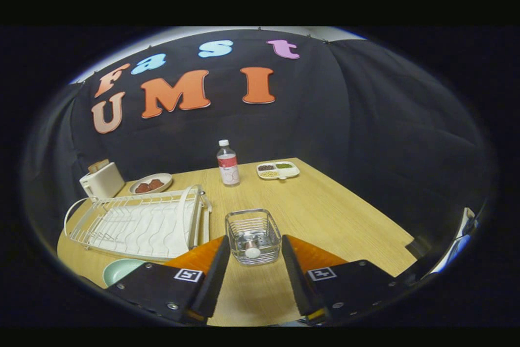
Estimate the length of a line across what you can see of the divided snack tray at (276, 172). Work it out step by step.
Physical size ≈ 15.9 cm
Edges: (257, 172), (298, 168)
Size in pixels = sqrt((298 - 257)^2 + (172 - 168)^2) = 41 px
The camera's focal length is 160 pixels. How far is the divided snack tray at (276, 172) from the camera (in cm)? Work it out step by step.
Distance = focal length * physical size / size in pixels = 160 * 15.9 / 41 = 62.0 cm
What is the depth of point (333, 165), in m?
0.815
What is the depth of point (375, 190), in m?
0.684
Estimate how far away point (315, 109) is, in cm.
64.6
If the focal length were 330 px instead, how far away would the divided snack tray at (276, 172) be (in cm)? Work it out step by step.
Distance = focal length * physical size / size in pixels = 330 * 15.9 / 41 = 128.0 cm
